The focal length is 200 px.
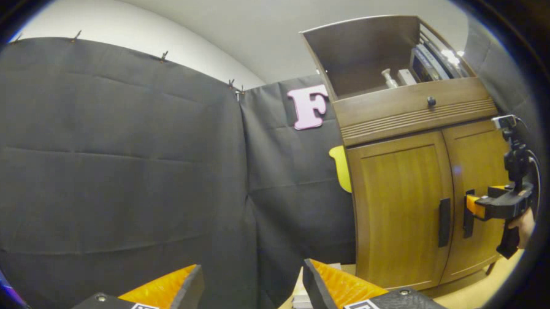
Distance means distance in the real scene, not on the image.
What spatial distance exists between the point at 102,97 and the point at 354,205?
1.037 m

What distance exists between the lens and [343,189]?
3.455 ft

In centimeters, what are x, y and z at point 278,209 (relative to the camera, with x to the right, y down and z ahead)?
(2.3, 36.3, 110.9)

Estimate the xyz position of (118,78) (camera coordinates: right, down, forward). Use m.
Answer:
(-0.722, -0.444, 0.647)

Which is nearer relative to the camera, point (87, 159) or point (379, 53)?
point (87, 159)

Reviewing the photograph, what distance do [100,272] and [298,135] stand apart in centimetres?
129.2

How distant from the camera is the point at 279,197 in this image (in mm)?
1127

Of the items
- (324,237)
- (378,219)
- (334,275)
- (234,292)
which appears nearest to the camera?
(334,275)

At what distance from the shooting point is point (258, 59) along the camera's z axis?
96.31 inches

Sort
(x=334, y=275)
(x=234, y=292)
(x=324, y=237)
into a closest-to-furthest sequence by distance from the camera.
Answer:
(x=334, y=275), (x=234, y=292), (x=324, y=237)

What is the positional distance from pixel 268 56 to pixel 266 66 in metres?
0.212

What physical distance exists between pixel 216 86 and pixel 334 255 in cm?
148.7

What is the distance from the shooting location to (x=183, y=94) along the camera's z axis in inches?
39.44

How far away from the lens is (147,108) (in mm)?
766

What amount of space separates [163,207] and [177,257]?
0.843 feet

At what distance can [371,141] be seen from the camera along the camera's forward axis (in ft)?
1.612

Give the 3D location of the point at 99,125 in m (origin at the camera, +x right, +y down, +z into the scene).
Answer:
(-0.675, -0.153, 0.534)

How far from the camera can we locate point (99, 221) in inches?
17.01

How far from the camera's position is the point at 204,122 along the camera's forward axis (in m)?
1.074

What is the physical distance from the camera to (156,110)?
2.652ft

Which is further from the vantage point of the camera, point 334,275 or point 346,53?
point 346,53

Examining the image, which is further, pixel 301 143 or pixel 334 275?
pixel 301 143

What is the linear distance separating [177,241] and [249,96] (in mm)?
1213
